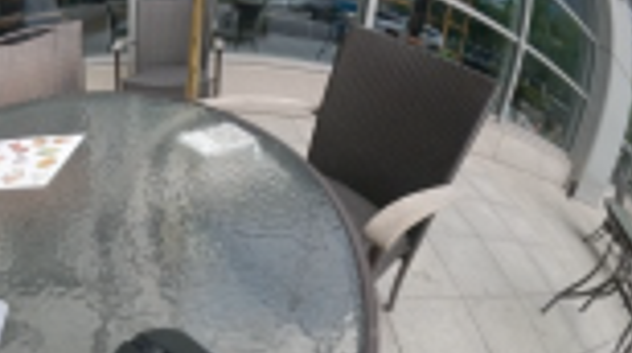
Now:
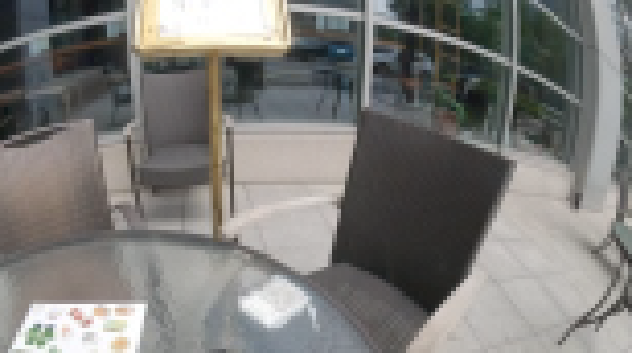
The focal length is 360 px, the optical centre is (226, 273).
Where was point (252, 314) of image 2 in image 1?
[191, 145]
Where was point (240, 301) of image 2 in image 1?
[182, 136]
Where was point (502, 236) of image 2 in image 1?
[491, 198]
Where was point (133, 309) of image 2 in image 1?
[70, 140]
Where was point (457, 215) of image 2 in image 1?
[438, 128]
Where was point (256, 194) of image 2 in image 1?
hidden
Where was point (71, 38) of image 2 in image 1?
out of view
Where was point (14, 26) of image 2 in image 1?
out of view
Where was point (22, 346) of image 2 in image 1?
out of view
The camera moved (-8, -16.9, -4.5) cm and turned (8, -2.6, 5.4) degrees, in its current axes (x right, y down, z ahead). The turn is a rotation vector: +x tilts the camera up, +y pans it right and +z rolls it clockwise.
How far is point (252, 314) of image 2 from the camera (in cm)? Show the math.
Same point in image 1: (191, 145)
Lens distortion: too large to triangulate
Estimated depth ≈ 54.6 cm
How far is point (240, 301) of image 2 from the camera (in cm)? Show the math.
Same point in image 1: (182, 136)
Lens distortion: too large to triangulate
Estimated depth ≈ 56.7 cm
